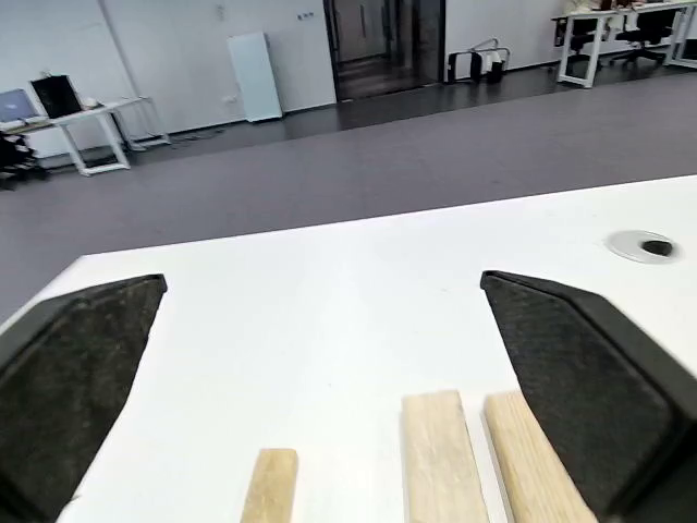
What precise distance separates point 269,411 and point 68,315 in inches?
8.42

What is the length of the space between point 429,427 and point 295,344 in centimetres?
14.8

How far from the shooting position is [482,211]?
1.567ft

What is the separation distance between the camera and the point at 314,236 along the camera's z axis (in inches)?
19.29

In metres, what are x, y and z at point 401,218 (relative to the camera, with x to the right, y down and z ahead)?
(0.084, -0.088, 0.502)

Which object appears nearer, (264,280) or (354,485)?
(354,485)

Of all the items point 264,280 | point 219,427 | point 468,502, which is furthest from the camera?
point 264,280

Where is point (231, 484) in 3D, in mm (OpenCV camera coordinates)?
(-73, 133, 211)

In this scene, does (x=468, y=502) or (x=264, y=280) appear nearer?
(x=468, y=502)

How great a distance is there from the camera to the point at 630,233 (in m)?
0.382

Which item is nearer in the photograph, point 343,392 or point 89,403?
point 89,403

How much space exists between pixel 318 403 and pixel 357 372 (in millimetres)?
41

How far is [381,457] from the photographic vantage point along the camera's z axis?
211 mm

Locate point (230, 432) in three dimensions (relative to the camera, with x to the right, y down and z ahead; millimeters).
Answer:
(-86, 115, 244)

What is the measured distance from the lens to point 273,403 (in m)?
0.259

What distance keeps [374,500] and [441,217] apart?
15.05 inches

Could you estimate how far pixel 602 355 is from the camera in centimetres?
5.7

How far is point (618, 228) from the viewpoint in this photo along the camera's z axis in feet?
1.298

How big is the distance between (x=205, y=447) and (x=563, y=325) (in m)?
0.250

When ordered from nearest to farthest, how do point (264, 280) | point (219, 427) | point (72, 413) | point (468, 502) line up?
point (72, 413) < point (468, 502) < point (219, 427) < point (264, 280)

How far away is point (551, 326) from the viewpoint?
0.227 feet

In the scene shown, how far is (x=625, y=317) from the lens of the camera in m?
0.060

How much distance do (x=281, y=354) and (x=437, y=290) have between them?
17.3cm
